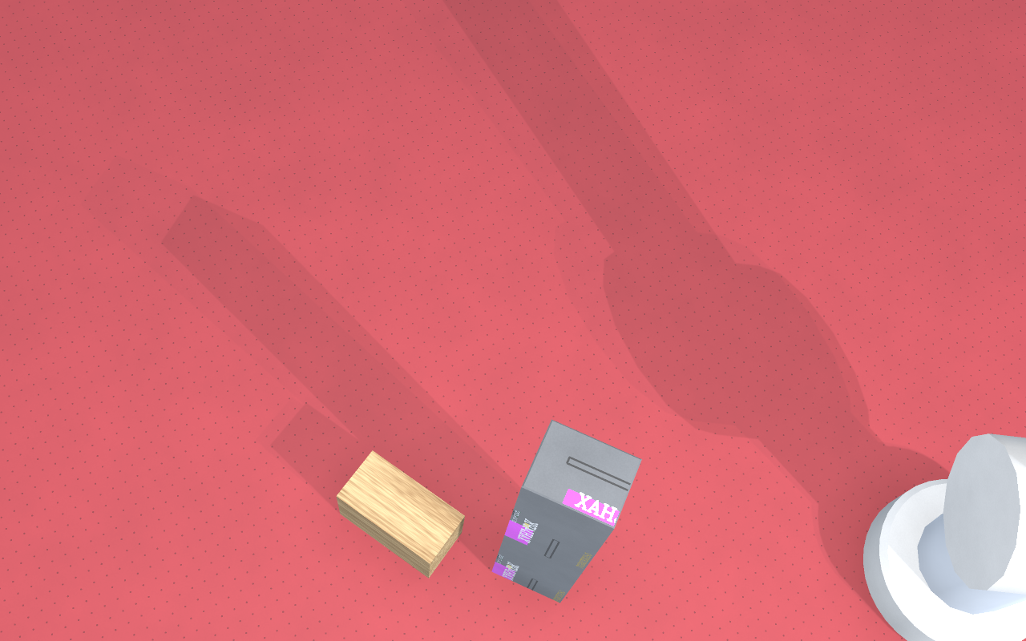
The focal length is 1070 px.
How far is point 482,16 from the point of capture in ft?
2.909

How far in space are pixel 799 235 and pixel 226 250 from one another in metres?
0.431

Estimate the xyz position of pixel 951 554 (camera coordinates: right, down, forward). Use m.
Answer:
(0.252, 0.135, 0.617)

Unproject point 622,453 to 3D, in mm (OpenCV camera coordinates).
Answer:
(54, 65, 526)

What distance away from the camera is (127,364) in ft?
2.408

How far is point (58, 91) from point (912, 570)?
703 mm

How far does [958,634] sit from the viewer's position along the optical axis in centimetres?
67.2

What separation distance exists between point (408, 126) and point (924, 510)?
465 millimetres

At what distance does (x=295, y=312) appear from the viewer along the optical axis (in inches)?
29.96

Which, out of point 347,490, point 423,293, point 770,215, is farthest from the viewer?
point 770,215

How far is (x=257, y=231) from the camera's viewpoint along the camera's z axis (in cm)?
78.5

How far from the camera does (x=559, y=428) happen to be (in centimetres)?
52.9

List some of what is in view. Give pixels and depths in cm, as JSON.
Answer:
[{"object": "box", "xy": [564, 510], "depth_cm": 51.9}]

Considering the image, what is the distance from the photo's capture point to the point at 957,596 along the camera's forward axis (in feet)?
2.176

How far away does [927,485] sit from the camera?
713mm

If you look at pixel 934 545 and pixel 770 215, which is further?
pixel 770 215

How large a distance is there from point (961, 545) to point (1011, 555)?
0.055m

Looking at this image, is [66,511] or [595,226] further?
[595,226]
